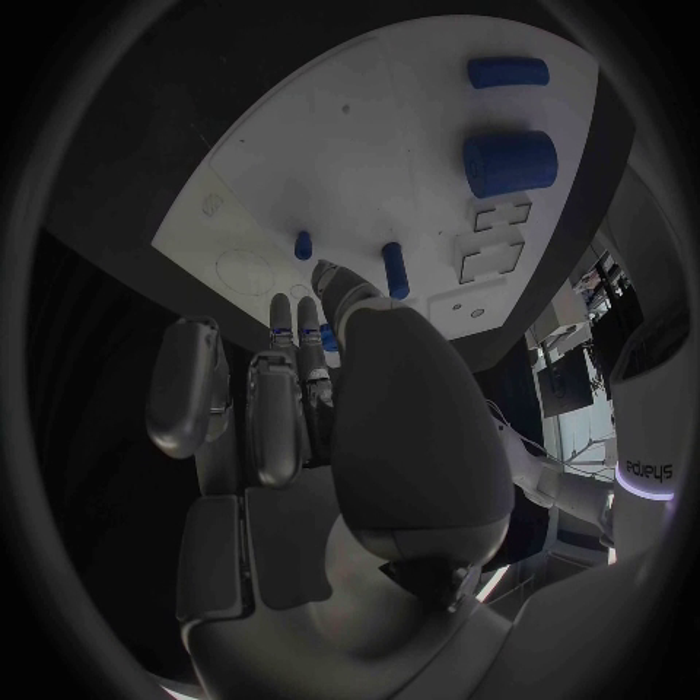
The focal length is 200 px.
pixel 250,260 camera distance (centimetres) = 16.5
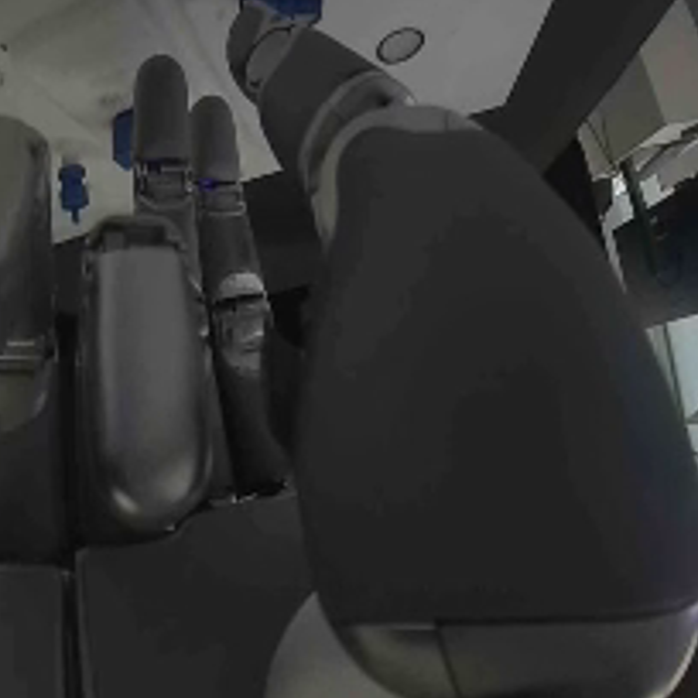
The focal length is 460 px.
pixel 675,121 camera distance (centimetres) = 125.4
